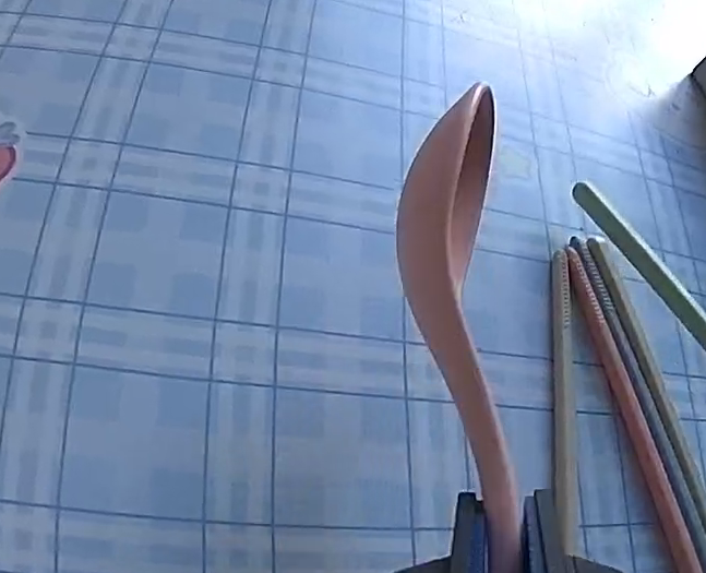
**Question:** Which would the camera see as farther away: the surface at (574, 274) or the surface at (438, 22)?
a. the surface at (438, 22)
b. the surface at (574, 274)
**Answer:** a

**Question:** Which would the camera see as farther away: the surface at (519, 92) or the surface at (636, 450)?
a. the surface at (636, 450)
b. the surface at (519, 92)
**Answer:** b

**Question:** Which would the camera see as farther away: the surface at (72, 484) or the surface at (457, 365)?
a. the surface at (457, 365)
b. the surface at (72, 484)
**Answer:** b

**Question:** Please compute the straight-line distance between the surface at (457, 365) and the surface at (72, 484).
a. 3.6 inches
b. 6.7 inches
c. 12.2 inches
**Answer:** a

